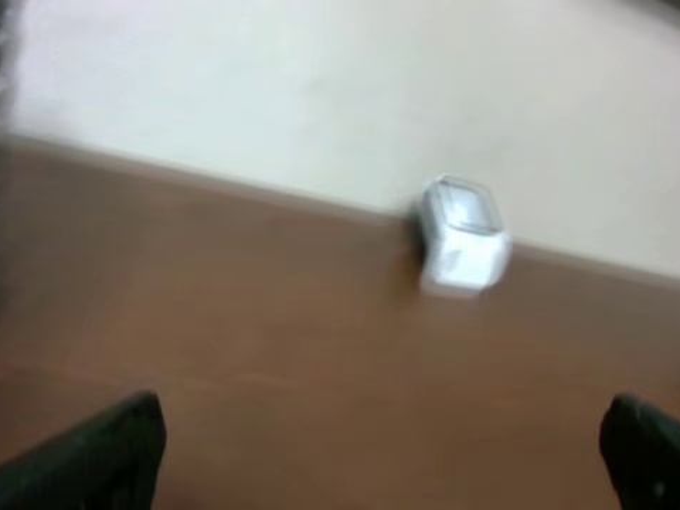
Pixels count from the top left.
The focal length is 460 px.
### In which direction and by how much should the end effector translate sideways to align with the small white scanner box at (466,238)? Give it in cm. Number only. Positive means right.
9.7

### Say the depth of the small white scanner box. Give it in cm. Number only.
52.1

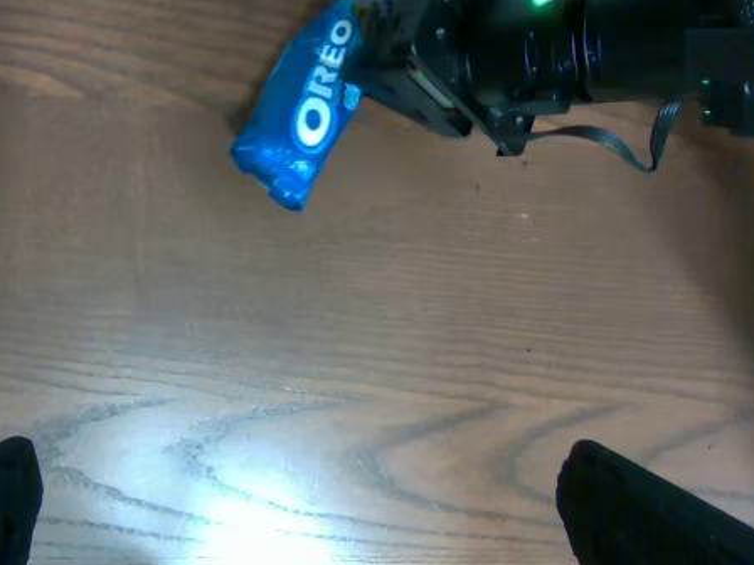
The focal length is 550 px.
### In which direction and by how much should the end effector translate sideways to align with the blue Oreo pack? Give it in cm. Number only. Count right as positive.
0.5

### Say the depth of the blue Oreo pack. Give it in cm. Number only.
30.8

